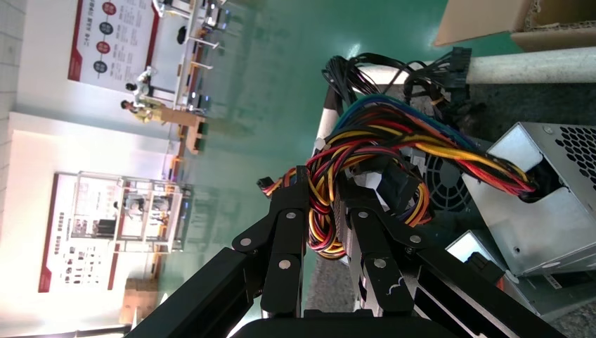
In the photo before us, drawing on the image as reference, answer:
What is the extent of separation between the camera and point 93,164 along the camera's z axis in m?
6.046

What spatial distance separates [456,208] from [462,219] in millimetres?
13

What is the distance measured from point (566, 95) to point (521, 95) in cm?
4.2

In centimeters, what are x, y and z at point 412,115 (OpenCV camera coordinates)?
(6.7, -3.3, 17.8)

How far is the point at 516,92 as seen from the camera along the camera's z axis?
13.96 inches

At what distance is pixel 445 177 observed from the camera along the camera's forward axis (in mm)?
338

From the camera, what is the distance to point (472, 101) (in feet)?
1.322

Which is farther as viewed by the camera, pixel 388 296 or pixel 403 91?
pixel 403 91

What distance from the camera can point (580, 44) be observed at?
27.2 centimetres

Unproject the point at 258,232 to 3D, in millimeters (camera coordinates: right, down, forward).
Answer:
(-15, 23, 115)

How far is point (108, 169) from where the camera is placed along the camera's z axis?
6140 millimetres

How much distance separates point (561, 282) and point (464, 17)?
317 mm

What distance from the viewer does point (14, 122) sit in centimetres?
555.8

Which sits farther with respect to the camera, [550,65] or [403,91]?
[403,91]

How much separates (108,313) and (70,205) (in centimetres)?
233.8

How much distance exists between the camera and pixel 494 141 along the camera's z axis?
372mm
